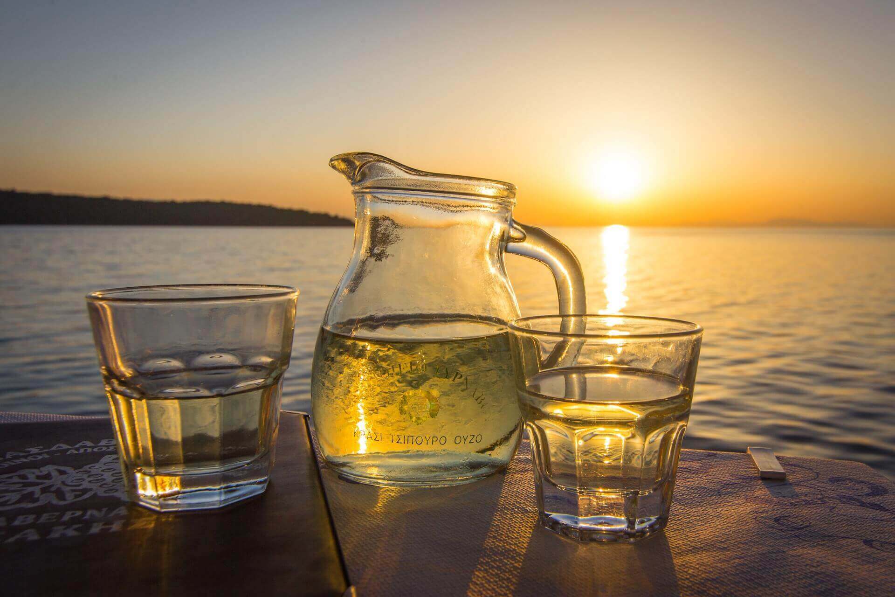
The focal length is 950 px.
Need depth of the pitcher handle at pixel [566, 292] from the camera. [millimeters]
419 mm
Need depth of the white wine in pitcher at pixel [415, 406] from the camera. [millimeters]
385 mm
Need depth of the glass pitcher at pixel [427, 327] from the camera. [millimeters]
409 mm
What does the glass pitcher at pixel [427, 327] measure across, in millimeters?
110 mm
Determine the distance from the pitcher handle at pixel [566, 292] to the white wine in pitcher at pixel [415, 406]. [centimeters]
8.7 cm
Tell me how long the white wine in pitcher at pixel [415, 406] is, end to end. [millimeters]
85 mm
